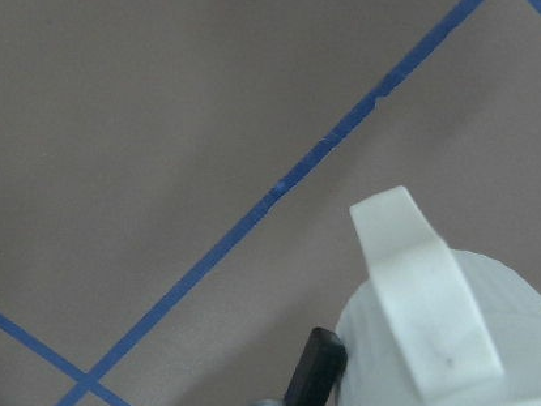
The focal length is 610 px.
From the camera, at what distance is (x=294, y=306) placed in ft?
1.361

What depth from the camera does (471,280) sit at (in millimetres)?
190

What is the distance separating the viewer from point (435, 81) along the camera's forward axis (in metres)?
0.350

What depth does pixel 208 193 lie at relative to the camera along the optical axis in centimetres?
38.9

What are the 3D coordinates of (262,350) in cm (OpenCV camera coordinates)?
(-0.6, 10.2, 43.0)

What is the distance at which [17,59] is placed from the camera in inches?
14.41

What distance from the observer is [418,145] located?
0.365 m

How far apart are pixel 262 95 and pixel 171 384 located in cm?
22.1

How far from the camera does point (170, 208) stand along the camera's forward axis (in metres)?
0.395

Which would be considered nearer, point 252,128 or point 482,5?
point 482,5

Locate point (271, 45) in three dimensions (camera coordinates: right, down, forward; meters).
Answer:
(0.000, -0.092, 0.350)

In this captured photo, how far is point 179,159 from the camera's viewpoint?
1.253 feet

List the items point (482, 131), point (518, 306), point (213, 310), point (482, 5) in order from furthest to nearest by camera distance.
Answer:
point (213, 310) → point (482, 131) → point (482, 5) → point (518, 306)

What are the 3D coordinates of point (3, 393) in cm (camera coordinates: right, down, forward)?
(-19.3, 13.8, 46.2)

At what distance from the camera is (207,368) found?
44.0cm

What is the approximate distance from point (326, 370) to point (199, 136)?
0.709ft

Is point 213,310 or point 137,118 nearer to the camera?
point 137,118

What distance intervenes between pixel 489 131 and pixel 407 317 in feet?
0.766

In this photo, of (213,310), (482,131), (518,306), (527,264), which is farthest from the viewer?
(213,310)

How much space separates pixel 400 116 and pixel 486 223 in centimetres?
9.1

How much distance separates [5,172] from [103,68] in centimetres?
9.6

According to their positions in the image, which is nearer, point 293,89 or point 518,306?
point 518,306
